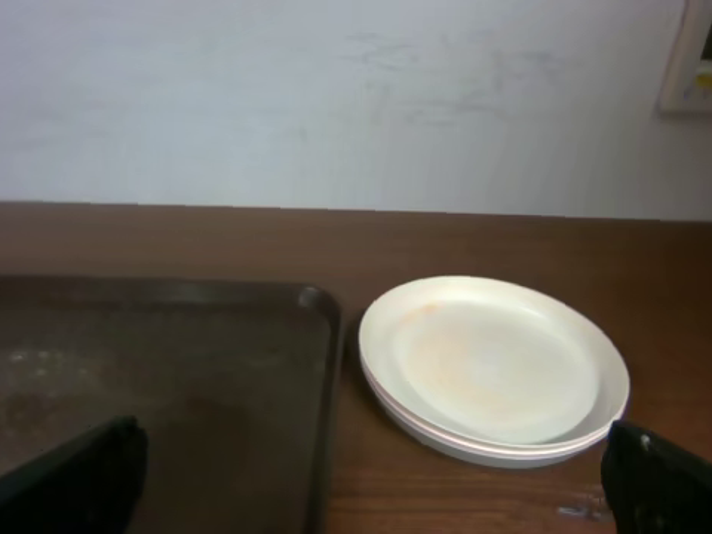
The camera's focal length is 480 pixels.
From where the picture was taken, the point at 341,291 is about 45.6 cm away.
The camera is separated from the point at 27,475 by 6.9 cm.
When the point at 193,356 and the point at 423,478 are compared by camera distance, the farther is the point at 193,356.
The direct distance between the point at 27,475 and the point at 193,356 works out to 31.3 cm.
